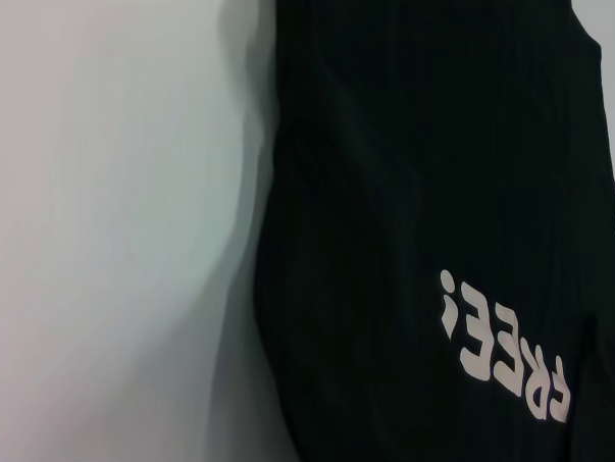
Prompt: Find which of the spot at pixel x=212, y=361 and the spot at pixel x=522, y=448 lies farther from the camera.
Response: spot at pixel x=522, y=448

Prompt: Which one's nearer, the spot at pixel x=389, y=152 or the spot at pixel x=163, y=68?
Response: spot at pixel x=163, y=68

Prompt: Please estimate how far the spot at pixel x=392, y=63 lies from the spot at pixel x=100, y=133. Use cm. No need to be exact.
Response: 21

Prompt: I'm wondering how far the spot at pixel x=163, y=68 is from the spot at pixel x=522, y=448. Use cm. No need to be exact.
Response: 29

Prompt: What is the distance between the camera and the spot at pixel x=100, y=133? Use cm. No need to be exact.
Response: 20

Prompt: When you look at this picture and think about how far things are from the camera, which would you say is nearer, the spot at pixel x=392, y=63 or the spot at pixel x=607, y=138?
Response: spot at pixel x=392, y=63

